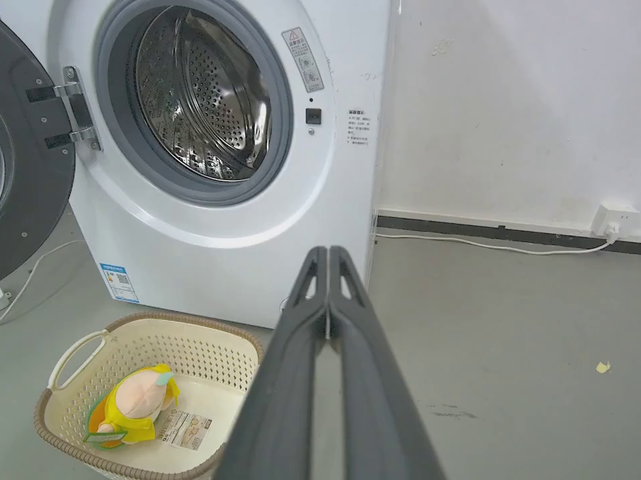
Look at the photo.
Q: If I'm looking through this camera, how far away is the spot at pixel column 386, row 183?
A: 1035 mm.
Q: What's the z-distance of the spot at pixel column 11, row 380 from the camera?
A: 642 mm.
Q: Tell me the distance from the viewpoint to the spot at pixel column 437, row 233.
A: 1079 mm.
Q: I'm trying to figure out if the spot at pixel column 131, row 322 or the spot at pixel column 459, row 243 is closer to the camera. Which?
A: The spot at pixel column 131, row 322.
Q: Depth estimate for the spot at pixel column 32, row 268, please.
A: 958 mm.
